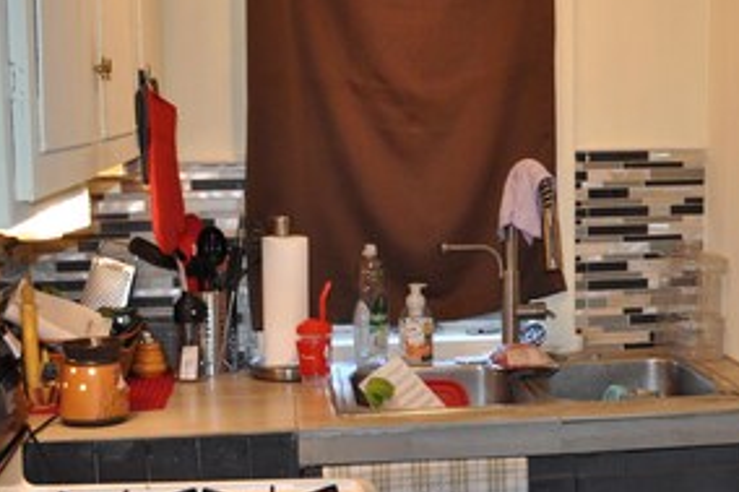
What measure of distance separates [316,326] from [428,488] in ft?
1.81

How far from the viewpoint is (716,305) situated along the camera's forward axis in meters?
3.22

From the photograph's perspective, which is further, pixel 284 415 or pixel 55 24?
pixel 284 415

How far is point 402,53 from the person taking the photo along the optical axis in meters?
3.23

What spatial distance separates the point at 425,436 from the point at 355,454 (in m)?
0.14

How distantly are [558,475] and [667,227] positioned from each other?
0.92 metres

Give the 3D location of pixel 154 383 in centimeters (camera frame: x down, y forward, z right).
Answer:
(30, 291, -45)

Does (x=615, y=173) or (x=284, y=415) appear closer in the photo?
(x=284, y=415)

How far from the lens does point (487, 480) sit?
2638mm

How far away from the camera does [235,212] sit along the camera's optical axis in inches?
128

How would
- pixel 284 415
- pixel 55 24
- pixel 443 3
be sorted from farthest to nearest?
pixel 443 3
pixel 284 415
pixel 55 24

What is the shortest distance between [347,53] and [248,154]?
1.10 feet

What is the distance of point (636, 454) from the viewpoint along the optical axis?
269cm

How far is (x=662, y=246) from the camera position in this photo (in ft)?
11.0

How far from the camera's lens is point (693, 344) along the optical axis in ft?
10.6

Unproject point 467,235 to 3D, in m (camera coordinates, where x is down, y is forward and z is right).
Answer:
(-0.03, 3.28, 0.24)

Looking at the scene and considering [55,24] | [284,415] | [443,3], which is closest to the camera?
[55,24]

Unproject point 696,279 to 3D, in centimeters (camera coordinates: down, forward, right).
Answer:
(8, 328, 82)

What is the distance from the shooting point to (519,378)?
10.2ft

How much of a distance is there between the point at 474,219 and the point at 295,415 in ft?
2.61

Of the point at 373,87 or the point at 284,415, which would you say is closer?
the point at 284,415

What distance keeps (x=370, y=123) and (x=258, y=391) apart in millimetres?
721

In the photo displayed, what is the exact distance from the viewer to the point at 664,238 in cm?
334
